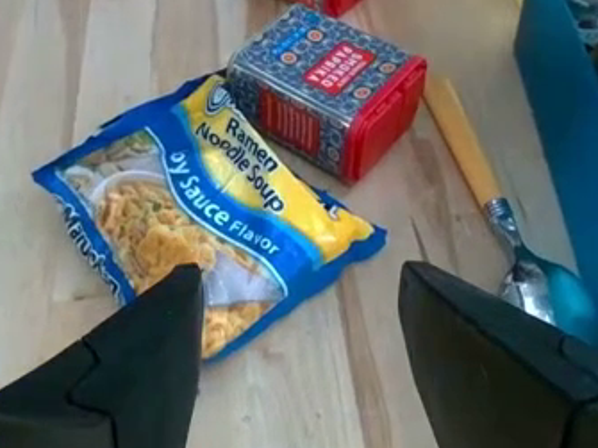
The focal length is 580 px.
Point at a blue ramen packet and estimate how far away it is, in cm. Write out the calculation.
Location: (200, 220)
Endpoints: (106, 281), (279, 161)
Span in pixels = √((279 − 106)² + (281 − 161)²) = 211 px
Real span ≈ 9.4 cm
Depth = focal length × real span / span in pixels = 580 × 9.4 / 211 = 25.8 cm
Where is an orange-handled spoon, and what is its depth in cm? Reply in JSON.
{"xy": [477, 165], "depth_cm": 29.8}
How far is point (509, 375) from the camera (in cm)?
6.9
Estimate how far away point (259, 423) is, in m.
0.235
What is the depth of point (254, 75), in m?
0.290
